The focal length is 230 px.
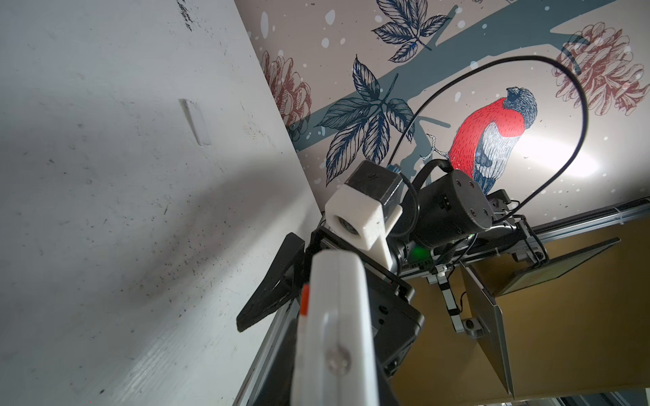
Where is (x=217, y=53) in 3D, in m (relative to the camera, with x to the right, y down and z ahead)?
(-0.214, -0.273, 0.462)

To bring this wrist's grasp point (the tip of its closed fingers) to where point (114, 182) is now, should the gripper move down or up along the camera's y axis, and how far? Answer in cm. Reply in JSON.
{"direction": "up", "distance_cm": 6.4}

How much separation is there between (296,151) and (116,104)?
563mm

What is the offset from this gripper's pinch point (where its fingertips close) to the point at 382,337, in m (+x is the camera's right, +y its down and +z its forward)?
(0.040, 0.037, 0.061)

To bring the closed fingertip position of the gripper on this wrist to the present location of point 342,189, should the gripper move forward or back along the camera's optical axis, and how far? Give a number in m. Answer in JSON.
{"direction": "forward", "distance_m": 0.054}

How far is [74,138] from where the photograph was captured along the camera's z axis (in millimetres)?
192

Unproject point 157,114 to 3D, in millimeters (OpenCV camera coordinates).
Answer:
(-202, -95, 278)

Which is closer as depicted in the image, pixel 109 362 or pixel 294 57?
pixel 109 362

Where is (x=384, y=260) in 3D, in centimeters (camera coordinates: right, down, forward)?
(5.1, 4.9, 19.4)

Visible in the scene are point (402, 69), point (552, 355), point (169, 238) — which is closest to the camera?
point (169, 238)

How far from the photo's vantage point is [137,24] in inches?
11.54

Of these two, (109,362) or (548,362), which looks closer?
(109,362)

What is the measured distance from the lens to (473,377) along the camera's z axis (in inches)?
35.80

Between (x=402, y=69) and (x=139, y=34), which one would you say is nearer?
(x=139, y=34)

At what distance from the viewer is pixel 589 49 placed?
0.551 meters

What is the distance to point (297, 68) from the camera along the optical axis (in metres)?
0.707

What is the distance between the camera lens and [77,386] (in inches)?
5.91

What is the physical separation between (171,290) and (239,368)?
124 mm

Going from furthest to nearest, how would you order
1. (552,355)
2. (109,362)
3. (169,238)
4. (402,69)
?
(552,355) > (402,69) > (169,238) > (109,362)

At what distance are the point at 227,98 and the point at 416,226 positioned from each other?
406mm

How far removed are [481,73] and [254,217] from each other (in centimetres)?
67.4

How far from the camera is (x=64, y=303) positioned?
15.7 centimetres

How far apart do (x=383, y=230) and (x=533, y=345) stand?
1.079m

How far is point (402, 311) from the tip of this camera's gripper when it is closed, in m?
0.094

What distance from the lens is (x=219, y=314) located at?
0.268 metres

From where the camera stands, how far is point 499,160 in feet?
2.178

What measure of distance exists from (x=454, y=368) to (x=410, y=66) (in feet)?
3.489
